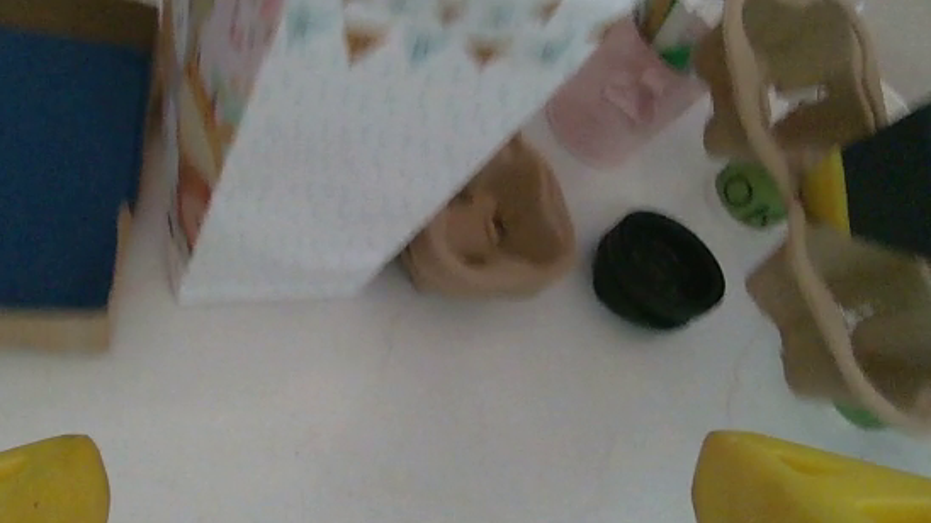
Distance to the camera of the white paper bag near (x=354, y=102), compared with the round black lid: closer.
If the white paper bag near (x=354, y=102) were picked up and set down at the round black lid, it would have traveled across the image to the right.
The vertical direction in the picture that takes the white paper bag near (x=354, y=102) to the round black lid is down.
